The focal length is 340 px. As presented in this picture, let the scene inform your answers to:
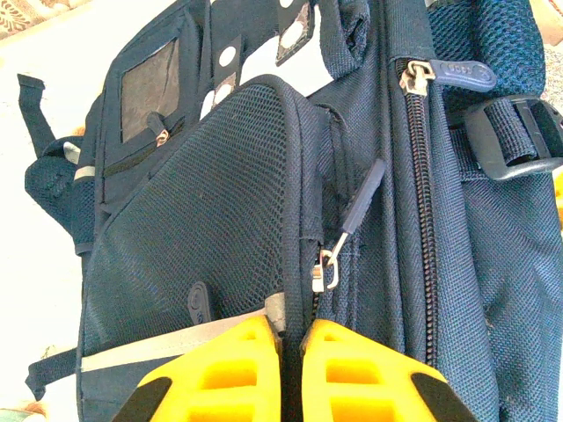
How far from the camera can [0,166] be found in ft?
1.29

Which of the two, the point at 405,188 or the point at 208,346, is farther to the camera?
the point at 405,188

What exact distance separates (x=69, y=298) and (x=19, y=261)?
74 millimetres

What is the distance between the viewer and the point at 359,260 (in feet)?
0.37

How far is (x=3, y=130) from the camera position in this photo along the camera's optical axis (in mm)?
402

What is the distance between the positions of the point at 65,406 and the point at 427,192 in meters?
0.40

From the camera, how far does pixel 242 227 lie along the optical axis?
0.382ft

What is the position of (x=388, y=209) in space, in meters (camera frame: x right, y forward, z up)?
(0.033, 0.110, 0.001)

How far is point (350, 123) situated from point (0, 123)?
464 mm

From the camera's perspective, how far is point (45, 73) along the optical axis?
0.41 meters

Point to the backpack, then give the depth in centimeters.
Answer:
[220,220], 12.6 centimeters

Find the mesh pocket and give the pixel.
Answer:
(193, 202)

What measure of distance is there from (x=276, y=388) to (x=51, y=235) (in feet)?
1.32

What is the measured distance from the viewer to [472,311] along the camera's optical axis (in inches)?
4.17

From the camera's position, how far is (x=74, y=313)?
1.162 ft

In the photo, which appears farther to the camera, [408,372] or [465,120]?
[465,120]

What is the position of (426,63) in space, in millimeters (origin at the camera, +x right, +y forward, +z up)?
(52, 124, 54)

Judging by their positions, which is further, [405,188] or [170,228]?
[170,228]

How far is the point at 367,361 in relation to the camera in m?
0.07
